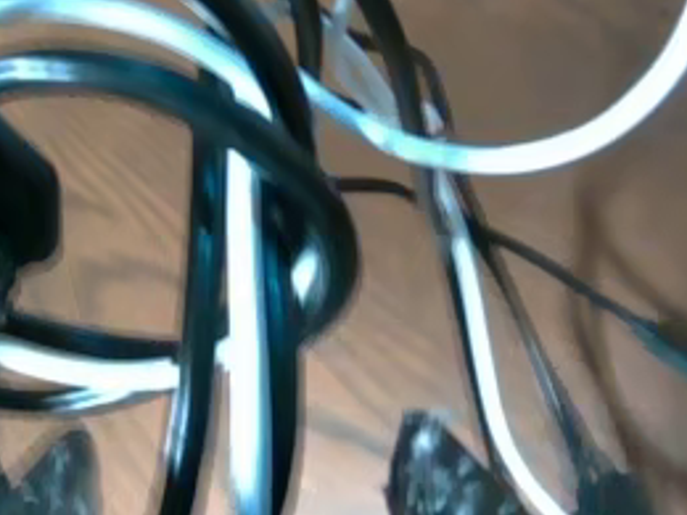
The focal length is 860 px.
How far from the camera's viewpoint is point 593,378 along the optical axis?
1.063ft

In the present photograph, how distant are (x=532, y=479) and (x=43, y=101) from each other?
0.37 metres

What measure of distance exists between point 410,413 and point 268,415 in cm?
26.8

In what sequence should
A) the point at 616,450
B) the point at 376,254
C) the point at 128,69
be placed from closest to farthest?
1. the point at 128,69
2. the point at 616,450
3. the point at 376,254

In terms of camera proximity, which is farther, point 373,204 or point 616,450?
point 373,204

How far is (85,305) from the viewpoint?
449mm

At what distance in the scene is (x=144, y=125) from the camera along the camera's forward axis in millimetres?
474

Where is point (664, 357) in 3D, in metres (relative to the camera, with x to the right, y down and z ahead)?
(0.109, 0.034, 0.315)

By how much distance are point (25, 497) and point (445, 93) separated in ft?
1.11

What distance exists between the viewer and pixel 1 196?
0.09 meters

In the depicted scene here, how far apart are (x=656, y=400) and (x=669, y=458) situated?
19mm

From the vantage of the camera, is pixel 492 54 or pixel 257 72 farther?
pixel 492 54

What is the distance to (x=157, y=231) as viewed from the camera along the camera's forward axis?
0.44 meters

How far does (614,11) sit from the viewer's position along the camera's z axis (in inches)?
14.44

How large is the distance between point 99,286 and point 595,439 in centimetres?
25.8

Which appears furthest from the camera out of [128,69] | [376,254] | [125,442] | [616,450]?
[125,442]

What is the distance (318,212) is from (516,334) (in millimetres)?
264

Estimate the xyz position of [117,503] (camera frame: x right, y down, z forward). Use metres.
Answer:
(-0.106, 0.115, 0.398)

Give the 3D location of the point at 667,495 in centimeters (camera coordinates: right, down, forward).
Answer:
(10.4, 7.7, 30.2)

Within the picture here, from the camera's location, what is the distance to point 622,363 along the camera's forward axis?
321mm

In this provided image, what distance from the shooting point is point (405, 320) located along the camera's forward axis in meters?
0.36

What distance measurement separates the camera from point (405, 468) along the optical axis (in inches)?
3.55

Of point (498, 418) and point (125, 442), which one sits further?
point (125, 442)
